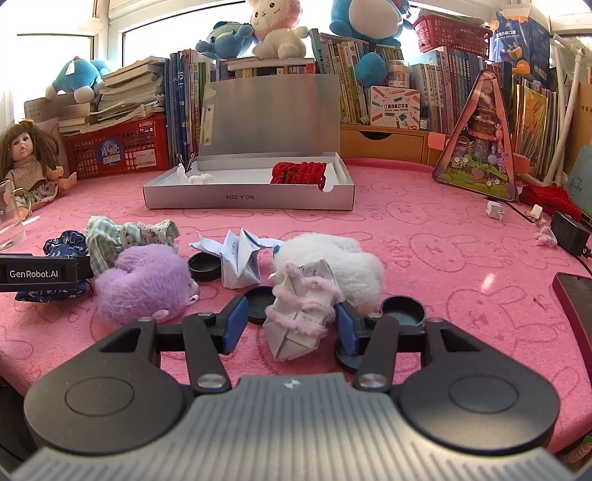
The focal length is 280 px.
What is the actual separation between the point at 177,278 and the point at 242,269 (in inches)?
1.86

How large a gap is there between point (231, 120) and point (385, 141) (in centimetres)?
34.7

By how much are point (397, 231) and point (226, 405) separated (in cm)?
28.5

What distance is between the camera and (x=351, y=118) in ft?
2.02

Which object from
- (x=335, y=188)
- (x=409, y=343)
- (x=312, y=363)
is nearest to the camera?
(x=409, y=343)

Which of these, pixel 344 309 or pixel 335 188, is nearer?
pixel 344 309

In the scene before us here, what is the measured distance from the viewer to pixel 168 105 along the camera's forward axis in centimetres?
55.4

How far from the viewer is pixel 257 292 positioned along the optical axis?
7.79 inches

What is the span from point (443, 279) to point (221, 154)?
516mm

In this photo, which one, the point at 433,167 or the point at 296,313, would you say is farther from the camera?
the point at 433,167

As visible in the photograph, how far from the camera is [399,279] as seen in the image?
0.22 m

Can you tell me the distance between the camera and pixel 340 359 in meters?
0.14

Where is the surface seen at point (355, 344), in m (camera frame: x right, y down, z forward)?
(0.022, 0.038, 0.091)

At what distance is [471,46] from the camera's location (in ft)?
1.52

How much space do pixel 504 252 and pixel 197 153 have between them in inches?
25.26

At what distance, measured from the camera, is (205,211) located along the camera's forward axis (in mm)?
351

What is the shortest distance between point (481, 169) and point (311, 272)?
1.533 feet

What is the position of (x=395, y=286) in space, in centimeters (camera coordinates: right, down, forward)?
(8.3, 4.1, 21.0)

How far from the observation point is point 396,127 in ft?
1.83

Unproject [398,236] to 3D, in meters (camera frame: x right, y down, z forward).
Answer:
(0.115, 0.001, 0.288)

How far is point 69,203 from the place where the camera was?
0.43 metres

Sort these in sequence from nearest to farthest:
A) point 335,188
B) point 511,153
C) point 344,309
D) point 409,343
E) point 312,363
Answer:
point 409,343 < point 344,309 < point 312,363 < point 335,188 < point 511,153

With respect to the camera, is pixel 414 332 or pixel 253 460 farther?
pixel 414 332
